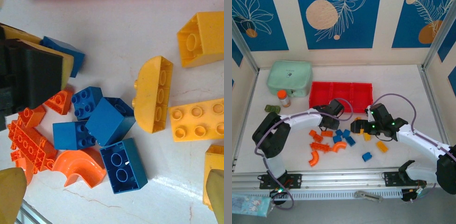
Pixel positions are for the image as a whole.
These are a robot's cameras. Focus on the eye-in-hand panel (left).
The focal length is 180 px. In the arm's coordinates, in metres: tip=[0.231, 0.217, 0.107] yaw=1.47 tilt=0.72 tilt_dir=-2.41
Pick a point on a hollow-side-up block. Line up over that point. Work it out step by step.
Hollow-side-up block: pixel (208, 38)
Going straight down, the gripper lands at: (170, 146)
Gap right in the picture ≈ 0.036 m
Gap up in the picture ≈ 0.086 m
Picture right, in the arm's axes = (cos(yaw), sin(yaw)) = (cos(1.47), sin(1.47)) = (0.101, 0.995)
Picture up, in the arm's axes = (-sin(yaw), cos(yaw)) = (-0.995, 0.101)
Move = gap right × picture right + gap up × picture up = 0.036 × (0.101, 0.995) + 0.086 × (-0.995, 0.101) = (-0.082, 0.045) m
Target = tip + move = (0.231, 0.217) + (-0.082, 0.045) = (0.149, 0.262) m
Length of the move = √((-0.082)² + 0.045²) = 0.094 m
Lined up to begin with (within 0.02 m)? 0.094 ≥ 0.02, so no
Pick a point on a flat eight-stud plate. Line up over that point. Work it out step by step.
Flat eight-stud plate: pixel (213, 117)
Going straight down, the gripper lands at: (170, 146)
Gap right in the picture ≈ 0.036 m
Gap up in the picture ≈ 0.029 m
Picture right, in the arm's axes = (cos(yaw), sin(yaw)) = (cos(1.47), sin(1.47)) = (0.101, 0.995)
Picture up, in the arm's axes = (-sin(yaw), cos(yaw)) = (-0.995, 0.101)
Move = gap right × picture right + gap up × picture up = 0.036 × (0.101, 0.995) + 0.029 × (-0.995, 0.101) = (-0.025, 0.039) m
Target = tip + move = (0.231, 0.217) + (-0.025, 0.039) = (0.206, 0.256) m
Length of the move = √((-0.025)² + 0.039²) = 0.046 m
Lined up to begin with (within 0.02 m)? 0.046 ≥ 0.02, so no
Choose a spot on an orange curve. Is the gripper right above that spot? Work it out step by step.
Orange curve: pixel (80, 168)
Going straight down, the gripper lands at: (170, 146)
Gap right in the picture ≈ -0.109 m
Gap up in the picture ≈ -0.037 m
Picture right, in the arm's axes = (cos(yaw), sin(yaw)) = (cos(1.47), sin(1.47)) = (0.101, 0.995)
Picture up, in the arm's axes = (-sin(yaw), cos(yaw)) = (-0.995, 0.101)
Move = gap right × picture right + gap up × picture up = -0.109 × (0.101, 0.995) + (-0.037) × (-0.995, 0.101) = (0.026, -0.112) m
Target = tip + move = (0.231, 0.217) + (0.026, -0.112) = (0.257, 0.105) m
Length of the move = √(0.026² + (-0.112)²) = 0.115 m
Lined up (within 0.02 m)? 0.115 ≥ 0.02, so no
